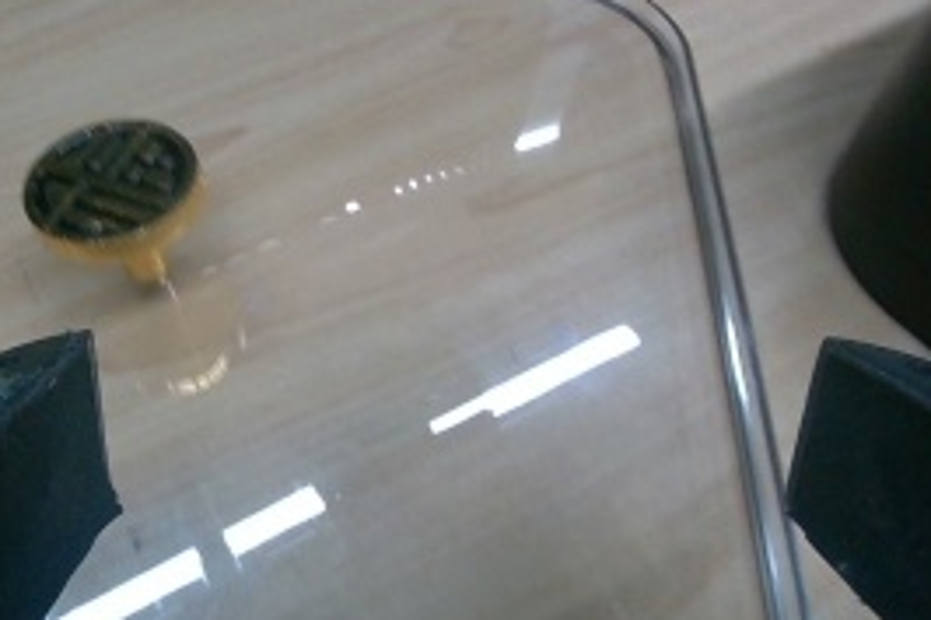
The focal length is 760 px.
1. In the real world, how wide is the round gold knob located at [113, 194]? [millimeters] A rough figure will do.
33 mm
2. Work out how far the round gold knob located at [113, 194] is from the camera's viewpoint.
[A] 140 mm
[B] 87 mm
[A]
